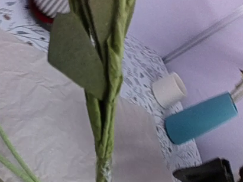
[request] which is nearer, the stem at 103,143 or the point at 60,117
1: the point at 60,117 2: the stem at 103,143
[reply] 2
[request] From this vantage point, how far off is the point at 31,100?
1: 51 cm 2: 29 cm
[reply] 2
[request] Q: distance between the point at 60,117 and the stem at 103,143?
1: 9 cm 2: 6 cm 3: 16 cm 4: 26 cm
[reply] 4
